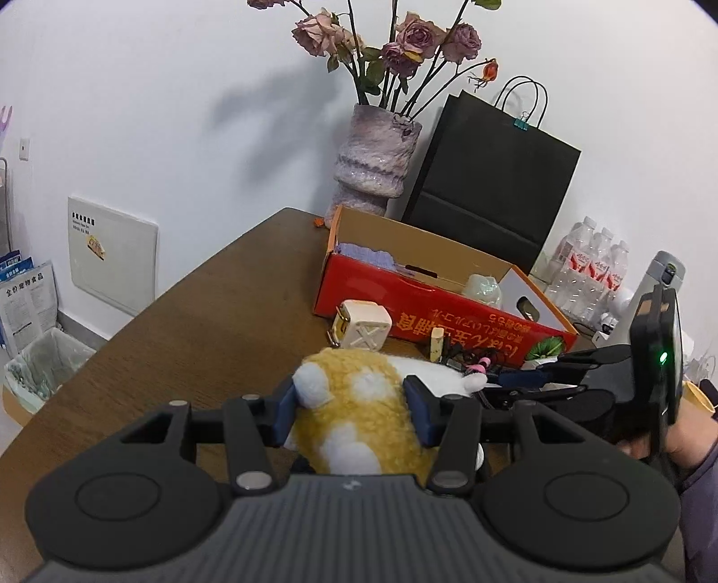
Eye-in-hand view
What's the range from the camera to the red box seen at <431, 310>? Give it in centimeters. 32.7 centimeters, roughly.
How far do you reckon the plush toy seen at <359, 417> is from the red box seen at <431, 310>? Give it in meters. Approximately 0.226 meters.
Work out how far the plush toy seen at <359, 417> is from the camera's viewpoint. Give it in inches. 4.6 inches from the camera.
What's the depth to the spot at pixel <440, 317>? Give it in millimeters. I'd estimate 331 millimeters.
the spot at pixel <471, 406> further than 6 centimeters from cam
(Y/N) Y
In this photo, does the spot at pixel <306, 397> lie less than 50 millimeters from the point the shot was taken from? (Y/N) N
